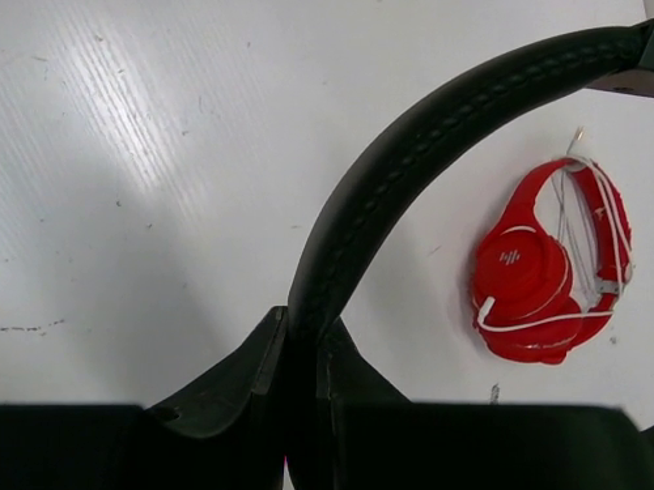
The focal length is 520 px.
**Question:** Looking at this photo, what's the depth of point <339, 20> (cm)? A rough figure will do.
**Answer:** 41 centimeters

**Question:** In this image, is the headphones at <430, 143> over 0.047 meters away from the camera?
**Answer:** yes

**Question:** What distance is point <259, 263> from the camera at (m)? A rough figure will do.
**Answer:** 0.41 meters

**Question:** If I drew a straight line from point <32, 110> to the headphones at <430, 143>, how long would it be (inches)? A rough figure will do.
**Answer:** 13 inches

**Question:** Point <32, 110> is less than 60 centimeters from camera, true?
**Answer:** yes

